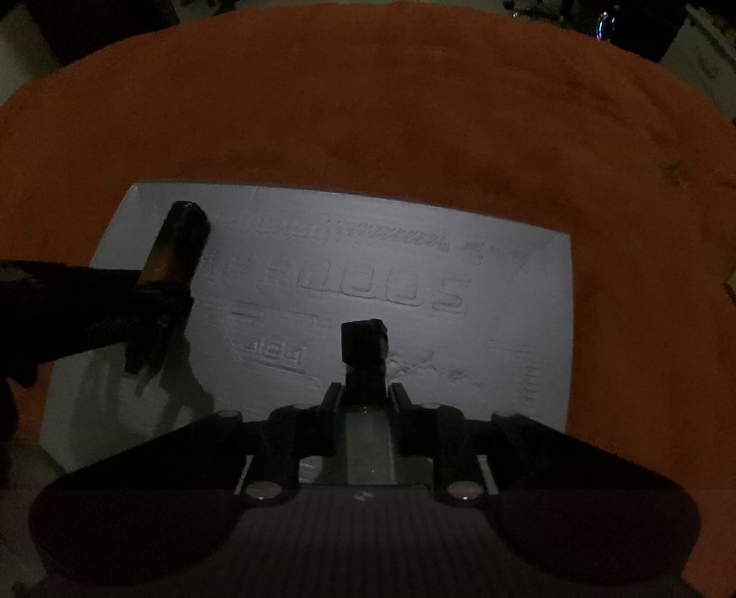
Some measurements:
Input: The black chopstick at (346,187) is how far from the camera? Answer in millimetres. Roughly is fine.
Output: I can't tell, because I don't see any black chopstick.
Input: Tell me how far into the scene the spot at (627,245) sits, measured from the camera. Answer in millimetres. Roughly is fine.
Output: 226 mm
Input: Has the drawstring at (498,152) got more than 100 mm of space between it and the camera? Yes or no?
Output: I'd need a view that shows the drawstring, and this one doesn't.
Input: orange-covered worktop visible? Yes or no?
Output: yes
